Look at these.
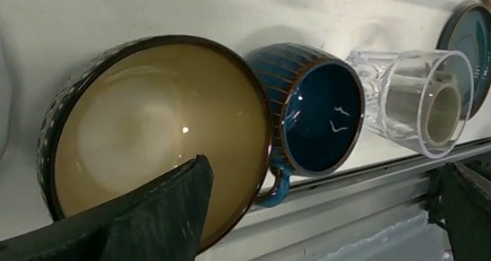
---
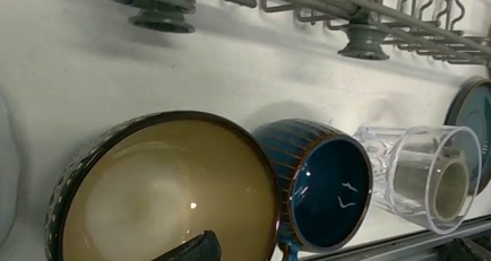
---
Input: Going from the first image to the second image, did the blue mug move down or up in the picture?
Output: down
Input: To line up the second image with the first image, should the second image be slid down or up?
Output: up
